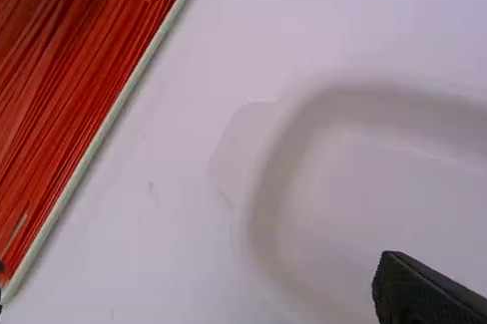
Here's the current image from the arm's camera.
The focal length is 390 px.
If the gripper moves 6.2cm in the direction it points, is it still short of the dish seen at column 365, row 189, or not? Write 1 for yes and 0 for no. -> 1
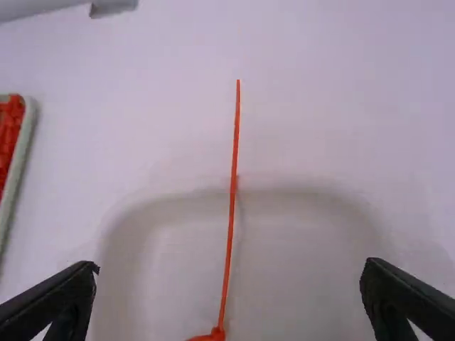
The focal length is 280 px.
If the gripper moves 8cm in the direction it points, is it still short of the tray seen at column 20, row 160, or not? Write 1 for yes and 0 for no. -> 1
